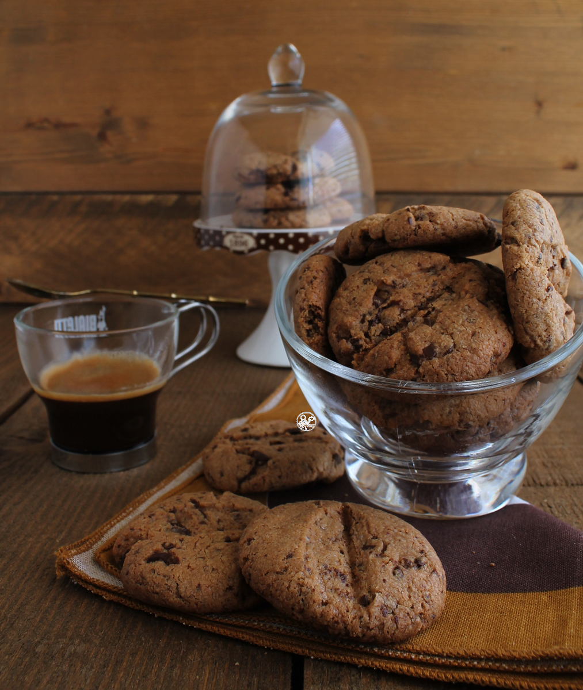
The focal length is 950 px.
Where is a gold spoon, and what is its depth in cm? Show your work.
Location: (130, 292)
Edge pixels: (6, 280), (252, 305)
Size in pixels = sqrt((252 - 6)^2 + (305 - 280)^2) = 247 px
Actual size: about 13.7 cm
Distance from the camera = focal length * actual size / size in pixels = 950 * 13.7 / 247 = 52.7 cm
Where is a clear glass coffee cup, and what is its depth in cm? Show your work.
Location: (106, 372)
Edge pixels: (52, 458), (152, 299)
Size in pixels = sqrt((152 - 52)^2 + (458 - 299)^2) = 188 px
Actual size: about 8.3 cm
Distance from the camera = focal length * actual size / size in pixels = 950 * 8.3 / 188 = 41.9 cm
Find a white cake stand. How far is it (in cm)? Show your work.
Location: (277, 265)
Edge pixels: (256, 230), (273, 365)
Size in pixels = sqrt((273 - 256)^2 + (365 - 230)^2) = 136 px
Actual size: about 7.6 cm
Distance from the camera = focal length * actual size / size in pixels = 950 * 7.6 / 136 = 53.1 cm
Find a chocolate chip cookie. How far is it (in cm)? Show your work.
Location: (344, 570)
Edge pixels: (242, 538), (445, 599)
Size in pixels = sqrt((445 - 242)^2 + (599 - 538)^2) = 212 px
Actual size: about 7.3 cm
Distance from the camera = focal length * actual size / size in pixels = 950 * 7.3 / 212 = 32.7 cm
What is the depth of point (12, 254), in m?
0.668
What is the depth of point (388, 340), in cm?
35.4
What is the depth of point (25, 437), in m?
0.450
